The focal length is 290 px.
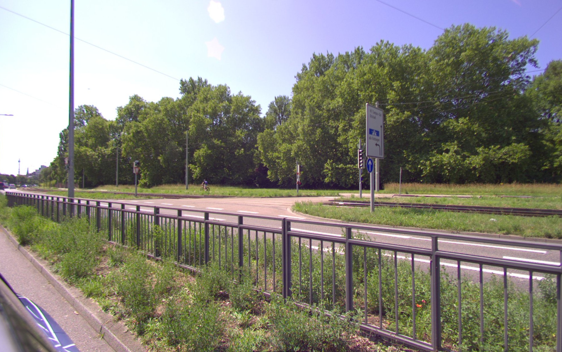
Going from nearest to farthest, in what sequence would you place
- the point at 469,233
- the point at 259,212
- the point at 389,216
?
1. the point at 469,233
2. the point at 389,216
3. the point at 259,212

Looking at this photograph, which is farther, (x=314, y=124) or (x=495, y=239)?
(x=314, y=124)

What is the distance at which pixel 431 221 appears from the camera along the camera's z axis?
9.88m

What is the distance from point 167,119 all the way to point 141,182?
1685 centimetres

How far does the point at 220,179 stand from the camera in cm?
6166

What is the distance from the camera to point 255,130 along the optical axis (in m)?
70.5

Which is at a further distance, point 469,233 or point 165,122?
point 165,122

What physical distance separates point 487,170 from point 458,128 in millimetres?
5988

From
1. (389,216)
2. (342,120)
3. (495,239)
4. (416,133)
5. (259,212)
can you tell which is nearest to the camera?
(495,239)

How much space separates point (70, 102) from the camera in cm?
950

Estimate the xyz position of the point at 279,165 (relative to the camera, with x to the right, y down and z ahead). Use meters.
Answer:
(0.47, -1.53, 49.95)

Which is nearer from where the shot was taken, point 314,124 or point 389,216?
point 389,216

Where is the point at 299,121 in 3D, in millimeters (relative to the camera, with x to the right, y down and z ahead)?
(4058, -9324, 52855)

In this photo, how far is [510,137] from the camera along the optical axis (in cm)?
3645

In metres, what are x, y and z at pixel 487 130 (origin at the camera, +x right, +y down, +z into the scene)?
(28.30, -5.73, 39.13)

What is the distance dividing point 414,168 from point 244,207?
2804 cm

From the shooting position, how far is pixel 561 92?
166 ft

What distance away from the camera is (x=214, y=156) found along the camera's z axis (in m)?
59.9

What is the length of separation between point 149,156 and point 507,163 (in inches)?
2589

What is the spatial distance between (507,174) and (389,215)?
34.8 meters

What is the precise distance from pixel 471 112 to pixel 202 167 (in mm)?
48979

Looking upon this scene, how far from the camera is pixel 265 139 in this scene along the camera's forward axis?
5310 cm

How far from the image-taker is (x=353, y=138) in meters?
42.8
